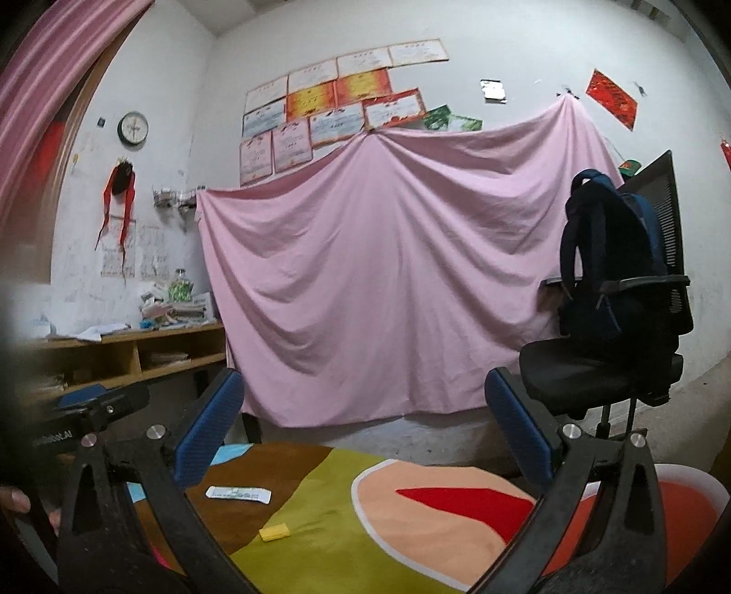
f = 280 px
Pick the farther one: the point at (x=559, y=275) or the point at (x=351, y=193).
point at (x=351, y=193)
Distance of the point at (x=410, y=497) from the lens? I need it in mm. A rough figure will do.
223
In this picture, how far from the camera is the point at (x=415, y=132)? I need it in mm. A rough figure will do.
985
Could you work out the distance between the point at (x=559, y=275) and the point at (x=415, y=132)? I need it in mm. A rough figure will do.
779
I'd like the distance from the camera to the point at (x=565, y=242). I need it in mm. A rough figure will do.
574
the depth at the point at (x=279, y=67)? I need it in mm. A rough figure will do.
1202
